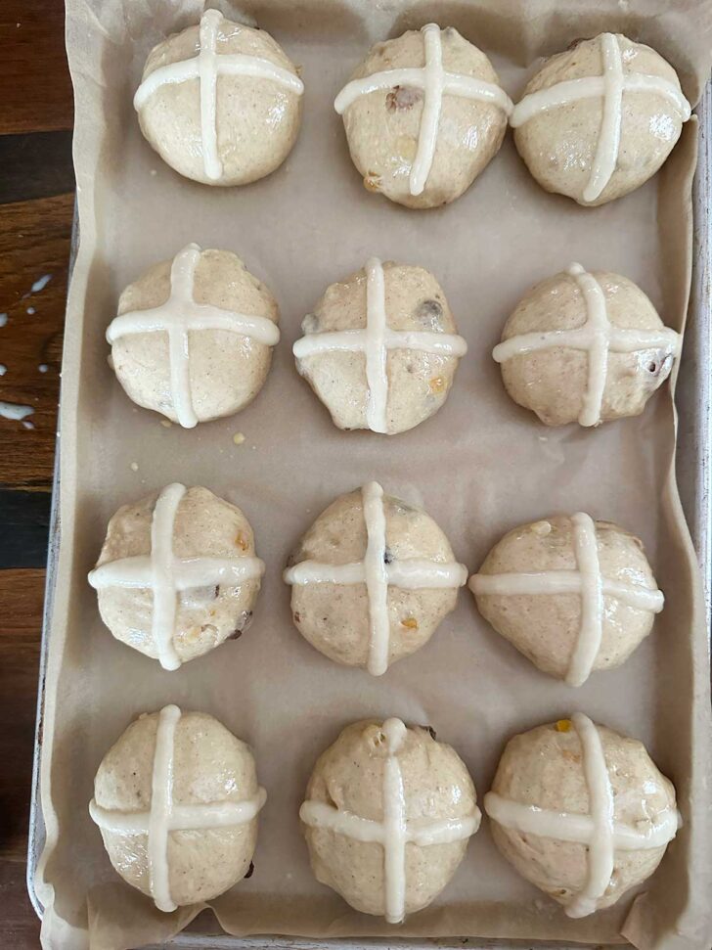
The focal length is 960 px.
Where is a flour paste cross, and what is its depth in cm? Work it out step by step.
Pixel: (171, 811)
Opposite edges: (155, 905), (179, 709)
Size in pixels = √((179 - 155)² + (905 - 709)²) = 197 px
Physical size ≈ 9.1 cm
Distance = focal length · physical size / size in pixels = 960 · 9.1 / 197 = 44.3 cm
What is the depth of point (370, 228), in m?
0.502
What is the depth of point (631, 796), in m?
0.446
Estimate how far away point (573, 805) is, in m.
0.443
